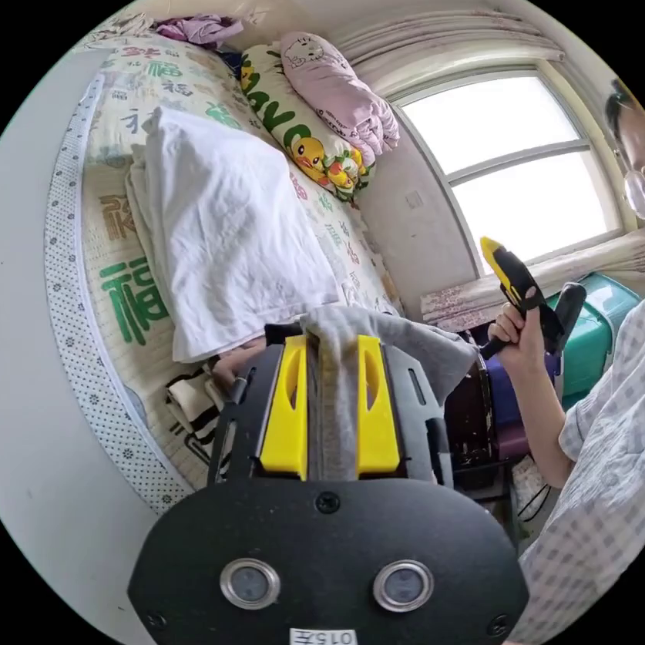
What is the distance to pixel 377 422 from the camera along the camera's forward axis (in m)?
0.071

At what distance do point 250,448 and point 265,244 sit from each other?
267 mm

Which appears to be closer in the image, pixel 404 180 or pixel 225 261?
pixel 225 261

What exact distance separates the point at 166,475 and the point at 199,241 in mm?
278

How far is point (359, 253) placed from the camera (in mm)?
914

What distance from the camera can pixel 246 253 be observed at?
0.257 metres

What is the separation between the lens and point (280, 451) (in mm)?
63

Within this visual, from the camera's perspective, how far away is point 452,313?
98.8 cm

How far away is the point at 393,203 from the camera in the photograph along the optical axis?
1054 mm

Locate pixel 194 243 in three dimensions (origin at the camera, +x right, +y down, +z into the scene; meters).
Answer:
(-0.157, -0.097, 0.230)

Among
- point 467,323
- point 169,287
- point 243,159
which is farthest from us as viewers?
point 467,323

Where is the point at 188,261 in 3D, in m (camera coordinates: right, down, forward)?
(-0.158, -0.073, 0.222)

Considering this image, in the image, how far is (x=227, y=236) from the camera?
0.250 m

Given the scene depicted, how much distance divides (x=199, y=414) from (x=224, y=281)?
153 mm

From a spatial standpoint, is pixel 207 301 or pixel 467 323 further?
pixel 467 323

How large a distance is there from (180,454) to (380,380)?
0.250m

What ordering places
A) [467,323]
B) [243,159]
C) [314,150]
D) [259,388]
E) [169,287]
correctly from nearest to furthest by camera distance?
[259,388] → [169,287] → [243,159] → [314,150] → [467,323]

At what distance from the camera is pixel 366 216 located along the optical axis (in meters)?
1.141

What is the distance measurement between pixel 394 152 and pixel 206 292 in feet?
4.076

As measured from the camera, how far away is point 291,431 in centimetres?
6.9

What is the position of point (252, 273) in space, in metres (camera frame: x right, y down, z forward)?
(-0.089, -0.062, 0.262)

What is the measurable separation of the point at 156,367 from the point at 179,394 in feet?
0.140
